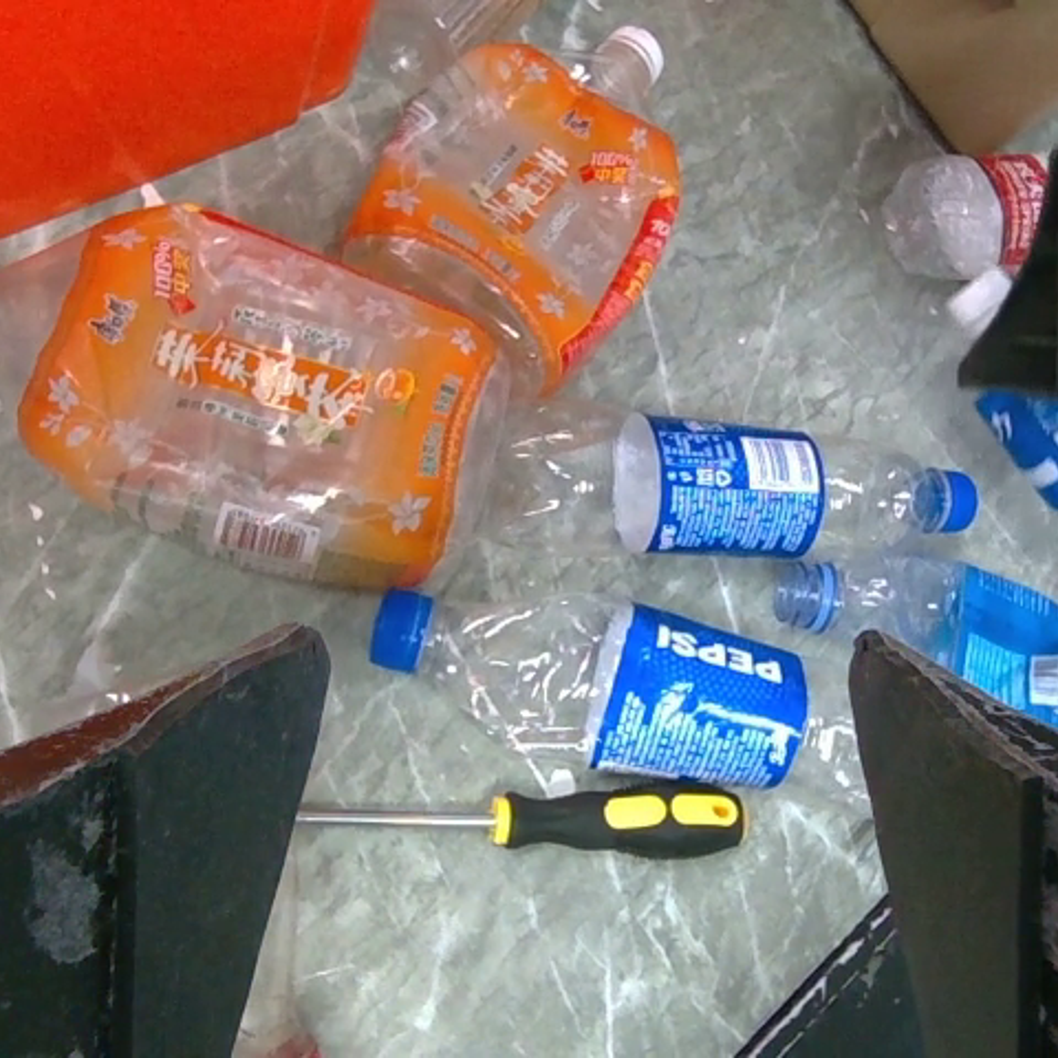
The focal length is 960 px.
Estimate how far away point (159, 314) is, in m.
0.31
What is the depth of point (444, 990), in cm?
34.6
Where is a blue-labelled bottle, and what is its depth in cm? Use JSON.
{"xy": [616, 688], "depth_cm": 36.3}
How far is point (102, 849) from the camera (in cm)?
8.6
